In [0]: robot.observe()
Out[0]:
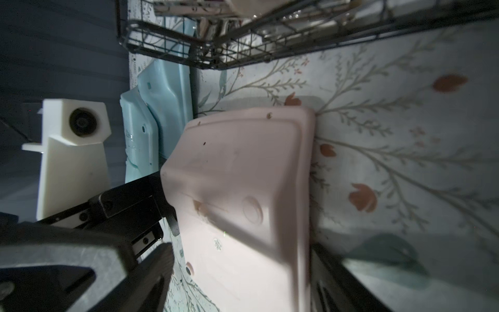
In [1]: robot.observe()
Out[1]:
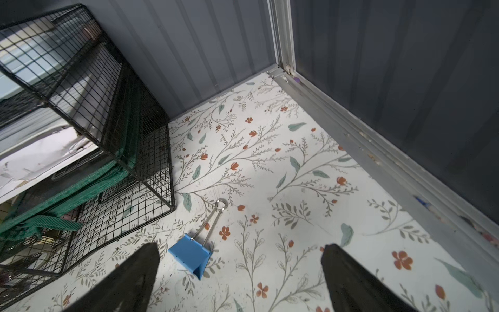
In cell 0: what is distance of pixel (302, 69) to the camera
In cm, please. 9.6 cm
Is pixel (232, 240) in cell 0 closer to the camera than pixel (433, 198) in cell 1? yes
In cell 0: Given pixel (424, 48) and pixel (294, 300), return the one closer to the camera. pixel (424, 48)
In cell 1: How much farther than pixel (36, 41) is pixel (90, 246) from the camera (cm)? 13.2 cm
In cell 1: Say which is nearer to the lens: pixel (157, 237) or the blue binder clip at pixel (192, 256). the blue binder clip at pixel (192, 256)
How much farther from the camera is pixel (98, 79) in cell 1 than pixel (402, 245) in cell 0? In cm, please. 17.7 cm
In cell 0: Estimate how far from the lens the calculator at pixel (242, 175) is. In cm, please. 8.7 cm
